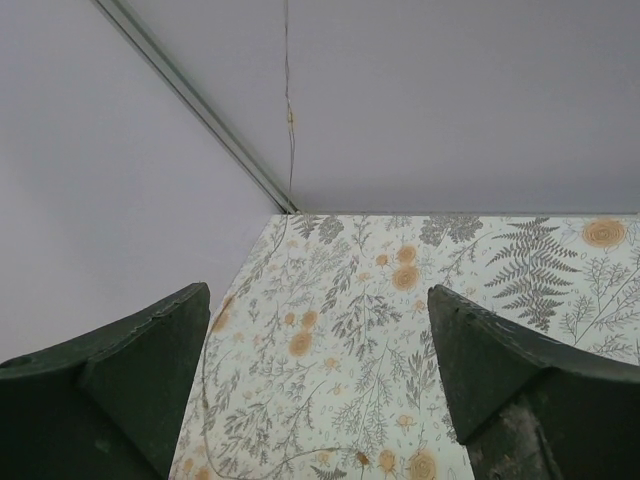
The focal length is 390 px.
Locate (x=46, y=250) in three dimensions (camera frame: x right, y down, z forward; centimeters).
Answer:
(-37.6, 0.9, 52.8)

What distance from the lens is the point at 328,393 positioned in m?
0.503

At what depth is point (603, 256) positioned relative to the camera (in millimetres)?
424

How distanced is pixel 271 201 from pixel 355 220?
0.746 ft

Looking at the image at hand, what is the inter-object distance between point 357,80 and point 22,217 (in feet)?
1.552

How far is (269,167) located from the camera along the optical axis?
76.2cm

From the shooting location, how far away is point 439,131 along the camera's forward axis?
510 mm

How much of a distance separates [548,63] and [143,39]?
0.557 m

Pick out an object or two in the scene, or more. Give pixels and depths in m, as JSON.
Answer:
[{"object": "tablecloth", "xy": [401, 329], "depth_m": 0.503}]

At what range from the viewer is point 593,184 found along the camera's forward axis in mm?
472

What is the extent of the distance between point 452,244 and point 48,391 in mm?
530

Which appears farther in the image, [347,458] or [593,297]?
[347,458]

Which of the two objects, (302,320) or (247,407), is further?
(302,320)

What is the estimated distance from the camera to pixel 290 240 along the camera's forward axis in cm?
74.5

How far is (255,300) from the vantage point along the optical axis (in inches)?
27.33

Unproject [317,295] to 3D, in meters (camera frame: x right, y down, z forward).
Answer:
(-0.006, 0.082, 0.620)

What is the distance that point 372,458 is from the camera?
425 millimetres
